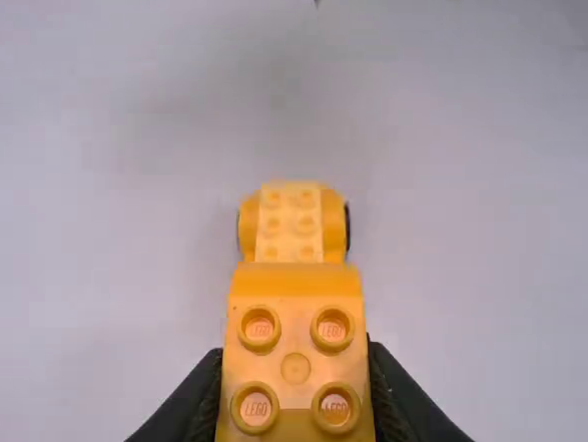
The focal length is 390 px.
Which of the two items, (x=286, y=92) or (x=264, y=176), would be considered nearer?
(x=264, y=176)

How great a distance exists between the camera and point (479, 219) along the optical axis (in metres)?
0.23

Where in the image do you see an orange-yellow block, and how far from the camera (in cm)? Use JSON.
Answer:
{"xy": [296, 321], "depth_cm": 8.6}

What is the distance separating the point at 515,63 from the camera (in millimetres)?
305

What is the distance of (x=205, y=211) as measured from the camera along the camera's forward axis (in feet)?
0.81

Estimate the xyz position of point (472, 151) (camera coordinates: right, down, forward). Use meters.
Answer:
(0.118, -0.046, 0.258)

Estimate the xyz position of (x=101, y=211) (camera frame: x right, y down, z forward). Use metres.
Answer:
(-0.125, -0.006, 0.252)

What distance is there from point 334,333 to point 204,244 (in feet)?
0.53

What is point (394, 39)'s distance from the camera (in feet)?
1.09

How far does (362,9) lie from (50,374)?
0.37m

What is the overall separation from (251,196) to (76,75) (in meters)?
0.24

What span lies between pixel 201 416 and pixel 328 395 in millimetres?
26

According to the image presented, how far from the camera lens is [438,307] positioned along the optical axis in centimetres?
20.2

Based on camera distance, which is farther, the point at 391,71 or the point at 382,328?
the point at 391,71

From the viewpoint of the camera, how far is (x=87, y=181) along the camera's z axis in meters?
0.27

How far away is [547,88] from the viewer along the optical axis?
28.7 cm

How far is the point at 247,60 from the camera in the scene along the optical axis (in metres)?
0.33
